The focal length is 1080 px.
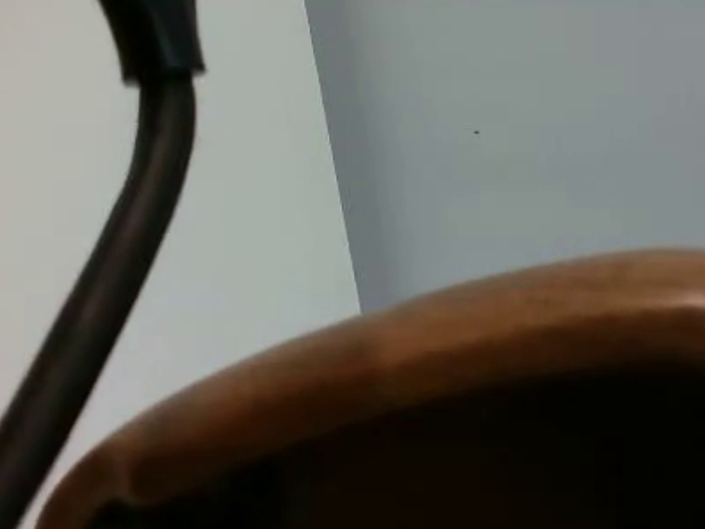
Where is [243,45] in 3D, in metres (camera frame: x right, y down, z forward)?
(-0.054, -0.109, 0.543)

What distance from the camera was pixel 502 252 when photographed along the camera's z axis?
0.619m

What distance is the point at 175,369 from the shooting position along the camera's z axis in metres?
0.509

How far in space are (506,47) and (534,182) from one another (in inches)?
2.97

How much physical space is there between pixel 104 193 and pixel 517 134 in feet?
0.759

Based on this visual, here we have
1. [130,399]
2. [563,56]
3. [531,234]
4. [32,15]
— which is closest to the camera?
[32,15]

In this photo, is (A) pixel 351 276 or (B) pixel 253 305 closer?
(B) pixel 253 305

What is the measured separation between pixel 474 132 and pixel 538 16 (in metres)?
0.076

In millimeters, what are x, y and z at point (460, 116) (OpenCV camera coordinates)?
(60, -82, 598)

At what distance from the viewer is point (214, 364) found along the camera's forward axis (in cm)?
53.4

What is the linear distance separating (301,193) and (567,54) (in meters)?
0.160

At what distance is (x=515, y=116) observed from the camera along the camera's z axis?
581 mm

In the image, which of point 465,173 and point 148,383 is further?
point 465,173

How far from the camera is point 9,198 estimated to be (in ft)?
1.388

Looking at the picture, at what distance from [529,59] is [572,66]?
23 mm

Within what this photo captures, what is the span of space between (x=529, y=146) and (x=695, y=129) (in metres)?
0.090

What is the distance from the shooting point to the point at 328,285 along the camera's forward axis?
621mm

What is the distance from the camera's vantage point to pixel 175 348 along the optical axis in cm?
50.9

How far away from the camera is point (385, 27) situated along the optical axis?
600mm

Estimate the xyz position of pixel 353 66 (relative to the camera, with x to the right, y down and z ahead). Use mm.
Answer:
(1, -113, 621)

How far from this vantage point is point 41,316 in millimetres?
438

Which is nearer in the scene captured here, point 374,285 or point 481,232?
point 481,232

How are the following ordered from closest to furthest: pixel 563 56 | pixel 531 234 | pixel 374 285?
pixel 563 56 → pixel 531 234 → pixel 374 285
